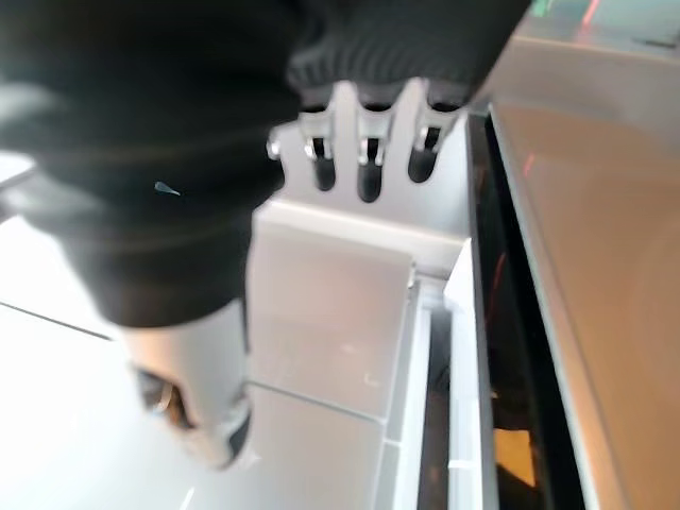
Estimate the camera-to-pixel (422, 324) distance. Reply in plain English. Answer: I'd estimate 26.3 inches.
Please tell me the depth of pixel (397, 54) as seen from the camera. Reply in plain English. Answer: The depth is 2.8 inches.
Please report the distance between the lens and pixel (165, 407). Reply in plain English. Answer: That's 3.1 inches.
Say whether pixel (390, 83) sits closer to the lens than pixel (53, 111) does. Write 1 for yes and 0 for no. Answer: 0
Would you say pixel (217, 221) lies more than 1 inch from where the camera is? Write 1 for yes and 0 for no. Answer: 1
